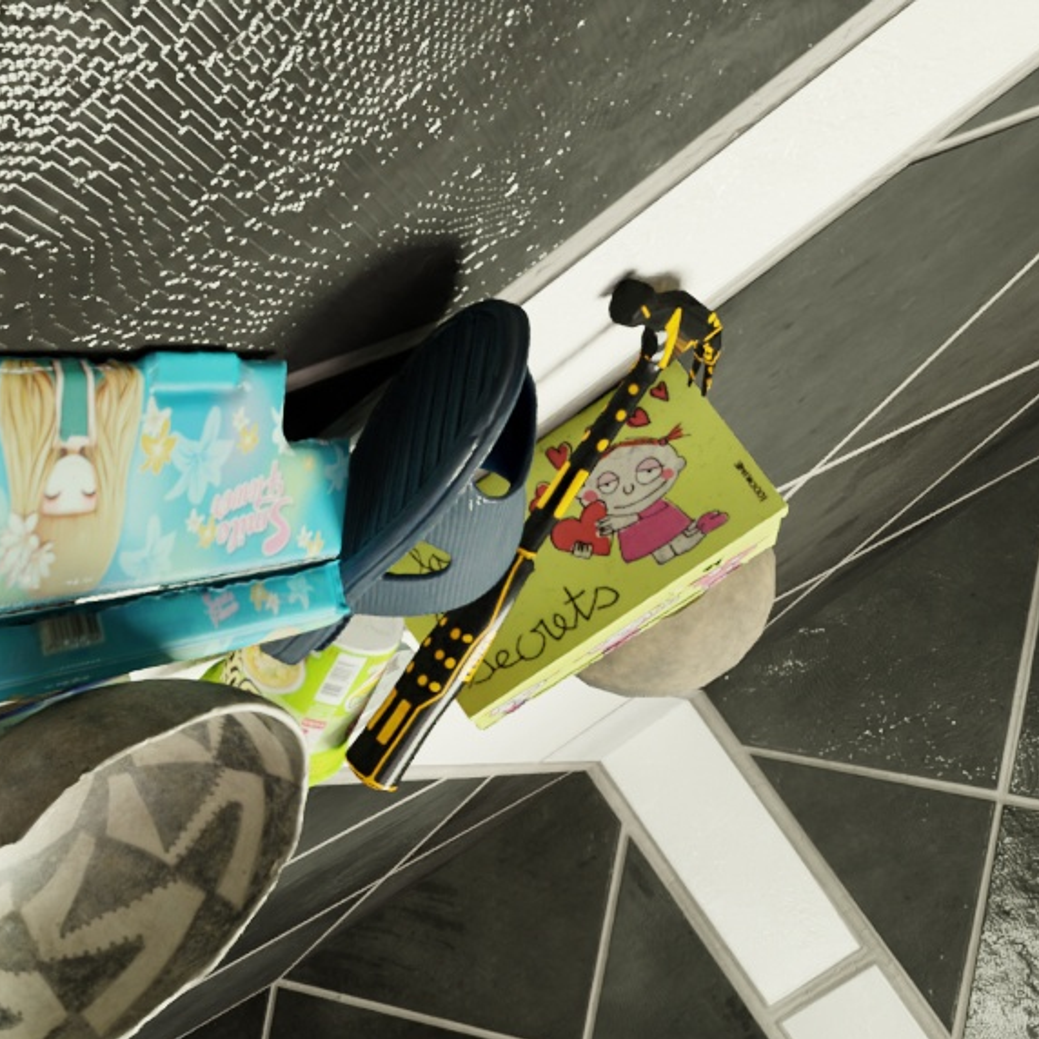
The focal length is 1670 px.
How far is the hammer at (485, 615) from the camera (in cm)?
90.9
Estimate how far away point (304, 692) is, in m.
0.902
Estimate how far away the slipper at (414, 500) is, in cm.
77.6
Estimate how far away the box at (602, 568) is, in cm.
99.5
